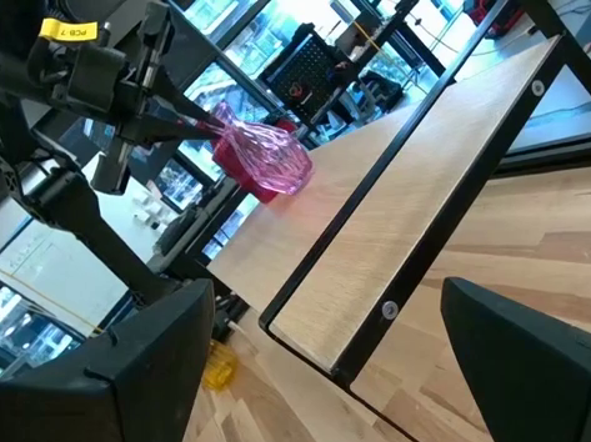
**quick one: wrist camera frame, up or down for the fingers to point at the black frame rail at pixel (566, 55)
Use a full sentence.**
From the wrist cam's viewpoint, getting the tool on the black frame rail at pixel (566, 55) means going up.

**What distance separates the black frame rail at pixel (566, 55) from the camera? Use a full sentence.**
From the look of it, the black frame rail at pixel (566, 55) is 21.4 cm from the camera.

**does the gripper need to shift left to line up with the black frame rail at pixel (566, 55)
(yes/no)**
No

